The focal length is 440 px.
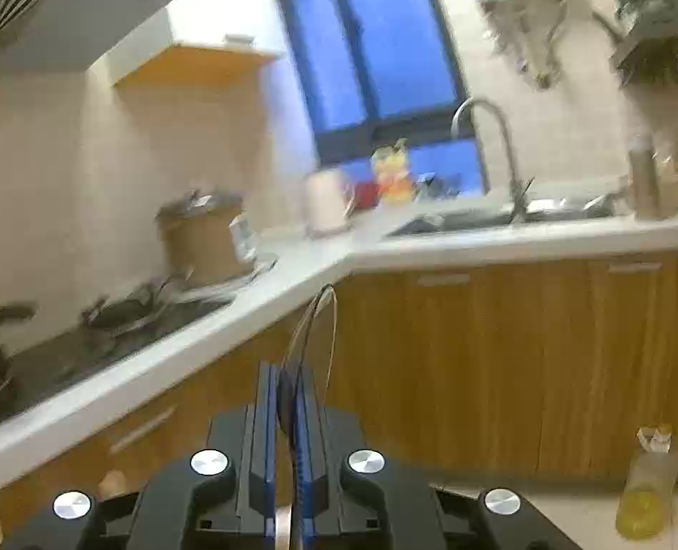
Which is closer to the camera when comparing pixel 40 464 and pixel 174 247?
pixel 40 464

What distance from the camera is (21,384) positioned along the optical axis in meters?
0.642

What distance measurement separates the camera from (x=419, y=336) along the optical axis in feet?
3.937

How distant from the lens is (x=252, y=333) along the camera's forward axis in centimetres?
87.6

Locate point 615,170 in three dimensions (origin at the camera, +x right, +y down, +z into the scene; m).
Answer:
(0.982, -0.357, 1.289)

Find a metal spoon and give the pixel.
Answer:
(317, 329)

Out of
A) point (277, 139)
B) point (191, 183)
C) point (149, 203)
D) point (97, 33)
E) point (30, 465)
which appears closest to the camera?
point (30, 465)

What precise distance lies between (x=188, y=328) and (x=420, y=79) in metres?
1.341

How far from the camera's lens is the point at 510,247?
100.4cm

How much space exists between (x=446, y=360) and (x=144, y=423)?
81.8 centimetres

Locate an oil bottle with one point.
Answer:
(645, 485)

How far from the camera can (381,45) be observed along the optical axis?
1.637 m

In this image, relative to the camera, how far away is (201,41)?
1.109 m

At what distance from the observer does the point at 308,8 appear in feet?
5.653

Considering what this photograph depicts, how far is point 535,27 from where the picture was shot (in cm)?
123.5

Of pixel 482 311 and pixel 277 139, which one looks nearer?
pixel 482 311

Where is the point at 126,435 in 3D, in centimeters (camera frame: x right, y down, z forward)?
(-33.7, 26.4, 61.6)

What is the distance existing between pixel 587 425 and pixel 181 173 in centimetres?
153.4

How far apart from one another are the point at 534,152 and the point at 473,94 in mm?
304
